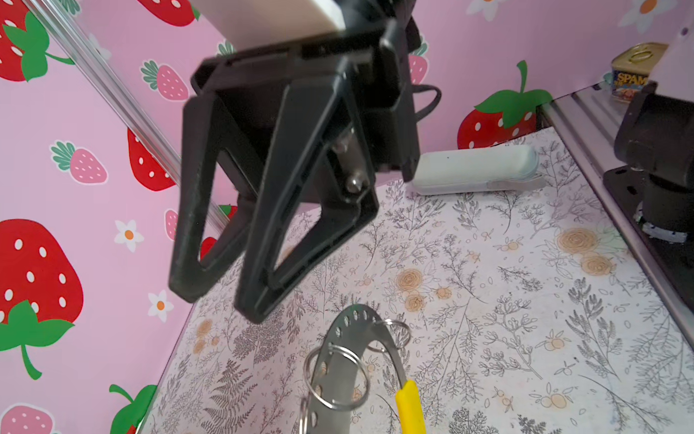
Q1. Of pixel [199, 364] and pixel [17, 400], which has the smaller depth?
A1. Pixel [17, 400], I think.

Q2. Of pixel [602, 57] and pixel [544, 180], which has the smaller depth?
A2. Pixel [544, 180], I think.

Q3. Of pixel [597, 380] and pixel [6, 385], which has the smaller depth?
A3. Pixel [597, 380], I think.

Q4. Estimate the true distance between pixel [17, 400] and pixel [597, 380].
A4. They're about 27.8 inches apart.

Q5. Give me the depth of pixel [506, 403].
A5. It's roughly 13.5 inches from the lens.

